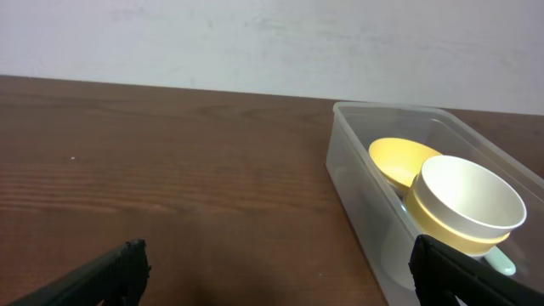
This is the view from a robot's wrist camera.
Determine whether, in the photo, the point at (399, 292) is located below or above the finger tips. below
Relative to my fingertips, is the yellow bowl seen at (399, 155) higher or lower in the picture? higher
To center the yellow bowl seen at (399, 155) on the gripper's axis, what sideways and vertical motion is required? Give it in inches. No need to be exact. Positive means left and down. [-7, 4]
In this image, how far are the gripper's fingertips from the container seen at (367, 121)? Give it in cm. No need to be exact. 34
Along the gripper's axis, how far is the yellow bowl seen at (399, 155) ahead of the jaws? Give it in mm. 272
